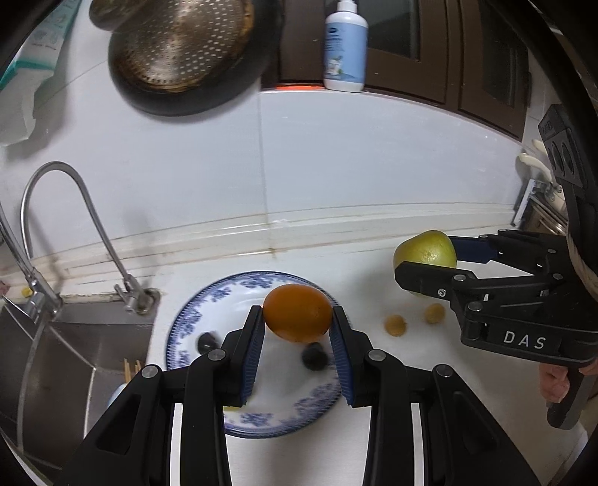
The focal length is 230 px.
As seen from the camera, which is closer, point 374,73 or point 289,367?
point 289,367

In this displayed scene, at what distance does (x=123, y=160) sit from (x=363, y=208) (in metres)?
0.393

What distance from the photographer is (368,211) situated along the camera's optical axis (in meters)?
0.380

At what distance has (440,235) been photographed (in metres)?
0.141

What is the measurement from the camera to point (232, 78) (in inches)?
7.62

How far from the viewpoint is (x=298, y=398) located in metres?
0.194

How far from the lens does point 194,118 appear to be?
23.6 centimetres

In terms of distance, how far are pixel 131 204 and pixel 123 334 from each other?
20.2 cm

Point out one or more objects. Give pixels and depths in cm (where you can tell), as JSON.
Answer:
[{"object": "tap", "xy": [93, 212]}, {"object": "bottle", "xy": [345, 45]}, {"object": "colander", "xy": [179, 48]}, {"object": "green fruit", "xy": [425, 248], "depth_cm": 13.8}, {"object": "blue-and-white plate", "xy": [194, 317], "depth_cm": 26.3}, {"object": "sink", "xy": [56, 347]}]

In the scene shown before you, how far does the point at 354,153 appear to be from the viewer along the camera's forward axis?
31.0cm

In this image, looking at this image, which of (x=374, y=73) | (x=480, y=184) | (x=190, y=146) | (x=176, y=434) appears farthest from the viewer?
(x=480, y=184)

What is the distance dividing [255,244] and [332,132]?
0.681 feet

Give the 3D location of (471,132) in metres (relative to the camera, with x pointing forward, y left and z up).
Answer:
(0.297, -0.334, 0.232)

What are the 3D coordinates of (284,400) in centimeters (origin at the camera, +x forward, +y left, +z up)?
(19.3, 1.1, -14.4)

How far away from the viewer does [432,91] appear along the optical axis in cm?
30.3

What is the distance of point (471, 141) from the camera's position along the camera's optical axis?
12.19 inches

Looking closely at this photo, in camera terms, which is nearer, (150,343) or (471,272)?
(471,272)

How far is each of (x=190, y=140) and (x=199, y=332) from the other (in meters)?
0.247
